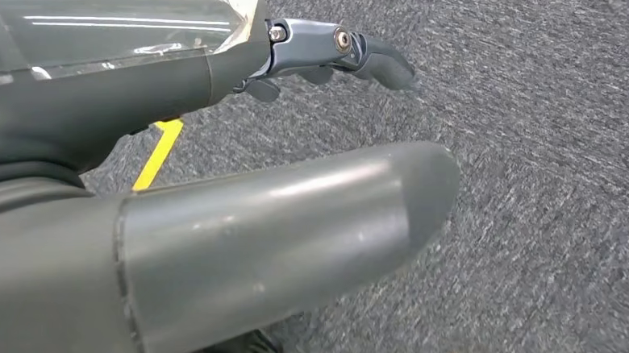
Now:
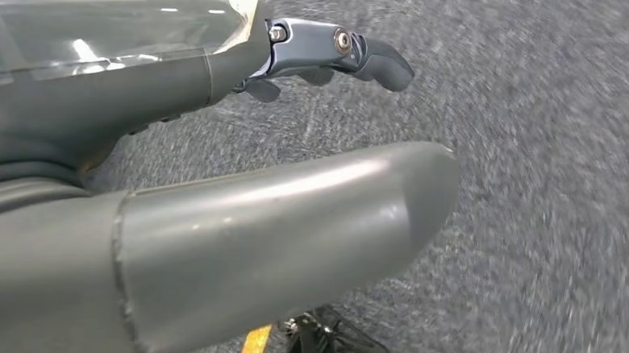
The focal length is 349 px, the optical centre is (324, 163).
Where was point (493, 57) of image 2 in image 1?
[451, 17]
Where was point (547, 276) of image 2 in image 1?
[455, 216]
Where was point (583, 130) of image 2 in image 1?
[513, 95]
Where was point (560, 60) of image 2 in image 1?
[508, 29]
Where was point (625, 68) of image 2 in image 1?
[561, 44]
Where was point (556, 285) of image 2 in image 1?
[461, 225]
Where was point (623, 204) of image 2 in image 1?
[531, 163]
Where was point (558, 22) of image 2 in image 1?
out of view
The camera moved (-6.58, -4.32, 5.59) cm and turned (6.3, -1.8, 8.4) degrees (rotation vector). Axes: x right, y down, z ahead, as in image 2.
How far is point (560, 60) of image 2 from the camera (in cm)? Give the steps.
Match in image 1: (508, 29)
Lens distortion: small
Corrected for the turn = (508, 29) rotated by (-6.3, 1.8, -8.4) degrees = (496, 44)
Disparity in x = 496 - 560 = -64 px
Pixels from centre = 496 - 324 = 172 px
Depth = (focal length * move right - pixels from centre * move ahead) / disparity = (349 * (-6.58) - 172 * 5.59) / (-64) = (-2296.42 - 961.48) / (-64) = -3257.9 / (-64) = 50.9 cm
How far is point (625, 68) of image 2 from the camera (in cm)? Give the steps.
Match in image 1: (561, 44)
Lens distortion: small
Corrected for the turn = (561, 44) rotated by (-6.3, 1.8, -8.4) degrees = (551, 50)
Disparity in x = 551 - 625 = -74 px
Pixels from centre = 551 - 324 = 227 px
Depth = (focal length * move right - pixels from centre * move ahead) / disparity = (349 * (-6.58) - 227 * 5.59) / (-74) = (-2296.42 - 1268.93) / (-74) = -3565.35 / (-74) = 48.2 cm
